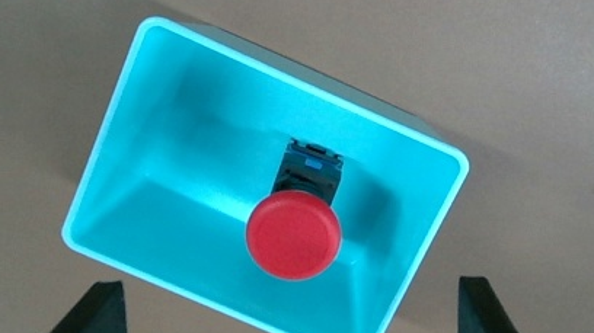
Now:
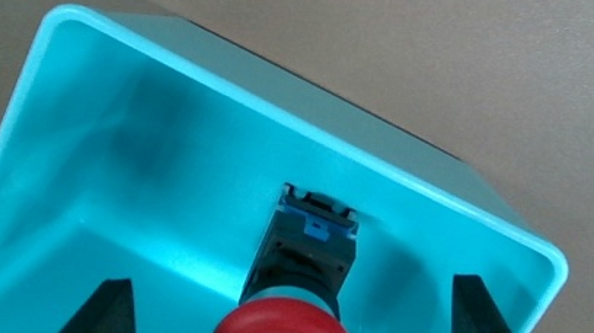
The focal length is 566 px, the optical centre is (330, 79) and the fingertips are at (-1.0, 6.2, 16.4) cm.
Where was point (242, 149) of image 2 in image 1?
[260, 112]
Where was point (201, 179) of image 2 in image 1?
[231, 138]
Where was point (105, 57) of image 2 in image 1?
[168, 52]
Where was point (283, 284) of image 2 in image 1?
[292, 188]
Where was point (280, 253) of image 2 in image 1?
[289, 175]
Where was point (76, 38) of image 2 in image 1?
[156, 39]
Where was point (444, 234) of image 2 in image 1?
[403, 163]
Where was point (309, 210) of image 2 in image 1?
[308, 153]
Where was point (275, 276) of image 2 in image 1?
[286, 187]
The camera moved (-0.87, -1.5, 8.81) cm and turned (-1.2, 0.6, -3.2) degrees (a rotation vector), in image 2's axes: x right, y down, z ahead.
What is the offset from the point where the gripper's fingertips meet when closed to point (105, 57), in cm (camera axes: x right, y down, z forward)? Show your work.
Same point in image 1: (168, 52)
Lens distortion: small
Corrected for the turn = (168, 52) rotated by (1.2, -0.6, 3.2) degrees = (163, 31)
Shift in x = 163 - 105 = 58 px
Pixels from centre = 163 - 330 = -167 px
Depth = (focal length · move right - pixels from centre · move ahead) / shift = (566 · (-0.87) - (-167) · 8.81) / 58 = (-492.42 - (-1471.27)) / 58 = 978.85 / 58 = 16.9 cm
Right of the camera = (x - centre x) · depth / focal length = (105 - 330) · 16.9 / 566 = -6.7 cm
Down from the camera = (y - centre y) · depth / focal length = (57 - 79) · 16.9 / 566 = -0.7 cm
From the fingertips = (right, down, depth) - fingertips = (-6.7, -0.7, 16.9) - (-1.0, 6.2, 16.4) = (-5.7, -6.9, 0.5) cm
Would closing now pinch that exact spot? no
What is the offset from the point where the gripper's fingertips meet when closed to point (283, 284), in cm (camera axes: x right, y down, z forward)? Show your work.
Same point in image 1: (292, 188)
Lens distortion: small
Corrected for the turn = (292, 188) rotated by (1.2, -0.6, 3.2) degrees = (281, 173)
Shift in y = 173 - 284 = -111 px
Pixels from centre = 173 - 79 = 94 px
Depth = (focal length · move down - pixels from centre · move ahead) / shift = (566 · (-1.5) - 94 · 8.81) / (-111) = (-849 - 828.14) / (-111) = -1677.14 / (-111) = 15.1 cm
Right of the camera = (x - centre x) · depth / focal length = (283 - 330) · 15.1 / 566 = -1.3 cm
Down from the camera = (y - centre y) · depth / focal length = (284 - 79) · 15.1 / 566 = 5.5 cm
From the fingertips = (right, down, depth) - fingertips = (-1.3, 5.5, 15.1) - (-1.0, 6.2, 16.4) = (-0.3, -0.7, -1.3) cm
Would closing now pinch that exact spot? yes
